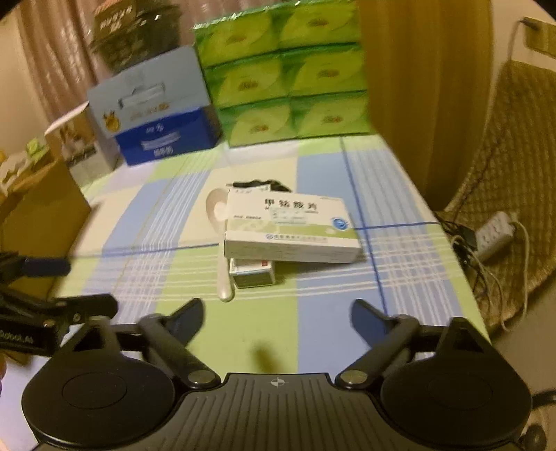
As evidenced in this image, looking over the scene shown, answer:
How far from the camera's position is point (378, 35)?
44.4cm

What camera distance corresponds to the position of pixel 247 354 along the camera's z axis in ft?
0.650

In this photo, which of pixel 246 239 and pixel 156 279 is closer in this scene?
pixel 246 239

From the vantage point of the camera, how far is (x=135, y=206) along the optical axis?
1.297ft

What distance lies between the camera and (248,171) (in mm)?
395

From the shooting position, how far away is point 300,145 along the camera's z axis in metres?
0.426

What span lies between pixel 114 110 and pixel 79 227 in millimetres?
249

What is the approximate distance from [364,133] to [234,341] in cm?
40.1

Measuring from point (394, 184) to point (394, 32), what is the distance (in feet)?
1.521

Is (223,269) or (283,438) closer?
(283,438)

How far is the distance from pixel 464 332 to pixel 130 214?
17.47 inches

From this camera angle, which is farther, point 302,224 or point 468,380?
point 302,224

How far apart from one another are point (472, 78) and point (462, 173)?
33.9 centimetres

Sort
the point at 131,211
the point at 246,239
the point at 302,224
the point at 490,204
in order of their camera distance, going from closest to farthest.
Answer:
the point at 246,239, the point at 302,224, the point at 131,211, the point at 490,204

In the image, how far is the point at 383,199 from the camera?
0.299m

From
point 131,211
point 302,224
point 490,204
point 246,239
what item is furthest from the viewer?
point 490,204

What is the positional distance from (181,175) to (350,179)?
28.8 cm

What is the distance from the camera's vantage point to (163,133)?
46.1 cm

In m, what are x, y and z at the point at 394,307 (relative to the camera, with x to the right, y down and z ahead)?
(0.100, 0.058, 0.203)

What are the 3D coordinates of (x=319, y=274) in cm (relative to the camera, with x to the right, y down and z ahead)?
(4.0, 3.3, 24.3)

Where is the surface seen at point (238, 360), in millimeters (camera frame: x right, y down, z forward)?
(-31, 99, 195)

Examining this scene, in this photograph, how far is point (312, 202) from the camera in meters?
0.260

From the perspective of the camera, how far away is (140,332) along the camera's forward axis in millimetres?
79
